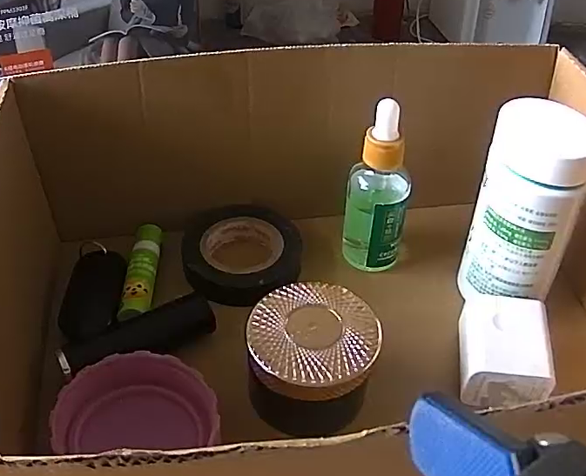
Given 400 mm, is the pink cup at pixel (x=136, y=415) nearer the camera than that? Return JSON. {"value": true}
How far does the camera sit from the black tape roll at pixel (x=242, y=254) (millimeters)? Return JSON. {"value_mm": 350}
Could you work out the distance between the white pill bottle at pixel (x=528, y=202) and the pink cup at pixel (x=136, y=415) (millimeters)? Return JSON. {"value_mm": 187}
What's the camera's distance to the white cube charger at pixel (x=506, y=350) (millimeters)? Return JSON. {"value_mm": 260}
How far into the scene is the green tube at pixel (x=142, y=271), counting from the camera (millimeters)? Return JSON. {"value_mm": 336}
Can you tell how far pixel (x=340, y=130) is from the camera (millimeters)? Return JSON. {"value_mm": 370}
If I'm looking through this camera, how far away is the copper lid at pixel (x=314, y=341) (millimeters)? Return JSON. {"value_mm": 257}
